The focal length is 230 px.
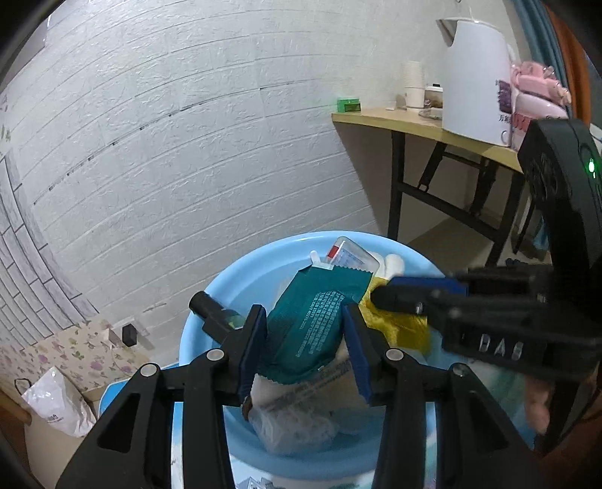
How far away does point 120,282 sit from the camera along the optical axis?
20.04 inches

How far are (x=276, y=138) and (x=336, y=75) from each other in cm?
26.6

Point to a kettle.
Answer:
(478, 83)

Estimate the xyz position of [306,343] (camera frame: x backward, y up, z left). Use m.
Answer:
(-0.109, -0.046, -0.002)

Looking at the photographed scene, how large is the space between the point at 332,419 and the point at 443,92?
1.546 feet

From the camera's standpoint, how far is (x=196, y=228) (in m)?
0.565

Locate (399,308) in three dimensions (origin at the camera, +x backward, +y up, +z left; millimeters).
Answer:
(-128, -35, -58)

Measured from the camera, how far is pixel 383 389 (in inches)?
2.52

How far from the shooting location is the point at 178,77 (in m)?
0.349

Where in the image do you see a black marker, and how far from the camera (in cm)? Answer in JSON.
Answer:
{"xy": [211, 309], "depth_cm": 18.7}

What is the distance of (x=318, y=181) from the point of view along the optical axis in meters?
0.676

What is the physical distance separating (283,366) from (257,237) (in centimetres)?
59.2

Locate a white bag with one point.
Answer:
(57, 406)

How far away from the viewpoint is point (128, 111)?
330mm

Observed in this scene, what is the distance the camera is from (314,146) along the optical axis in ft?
1.996

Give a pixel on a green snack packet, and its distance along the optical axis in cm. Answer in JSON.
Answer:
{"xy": [312, 324], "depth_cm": 11.6}

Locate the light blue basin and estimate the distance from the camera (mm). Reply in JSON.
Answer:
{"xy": [263, 260], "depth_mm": 274}

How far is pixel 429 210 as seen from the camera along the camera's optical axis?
1.064 m

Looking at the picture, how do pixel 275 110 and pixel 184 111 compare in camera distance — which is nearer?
pixel 184 111

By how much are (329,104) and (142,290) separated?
76.5 cm

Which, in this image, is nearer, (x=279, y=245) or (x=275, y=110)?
(x=279, y=245)

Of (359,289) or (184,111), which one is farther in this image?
(184,111)
